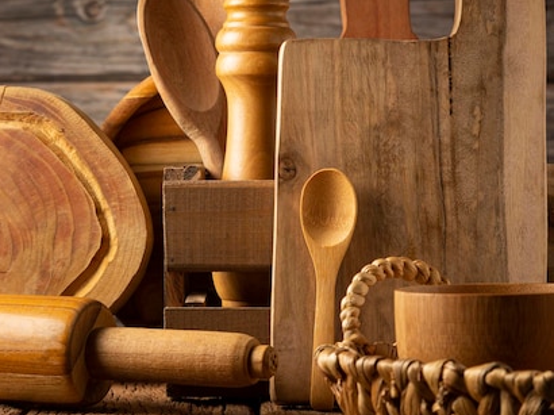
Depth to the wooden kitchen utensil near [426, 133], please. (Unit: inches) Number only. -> 43.8
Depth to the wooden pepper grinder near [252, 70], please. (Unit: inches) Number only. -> 46.5
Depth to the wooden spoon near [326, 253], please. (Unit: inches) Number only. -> 43.1
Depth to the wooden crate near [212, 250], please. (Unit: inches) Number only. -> 45.1
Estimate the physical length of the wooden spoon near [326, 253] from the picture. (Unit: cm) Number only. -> 16.5
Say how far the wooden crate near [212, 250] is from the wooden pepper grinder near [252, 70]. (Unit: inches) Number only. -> 5.5
